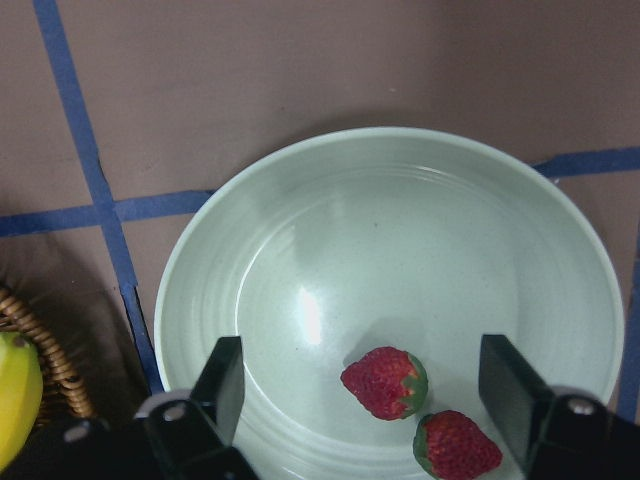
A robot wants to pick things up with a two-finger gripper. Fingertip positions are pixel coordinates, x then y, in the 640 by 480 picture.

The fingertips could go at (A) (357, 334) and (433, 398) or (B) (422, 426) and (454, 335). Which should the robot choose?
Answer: A

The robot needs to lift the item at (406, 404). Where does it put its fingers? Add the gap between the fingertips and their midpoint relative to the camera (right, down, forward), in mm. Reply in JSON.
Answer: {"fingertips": [[382, 312], [384, 426]], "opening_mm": 61, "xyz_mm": [26, 62, 218]}

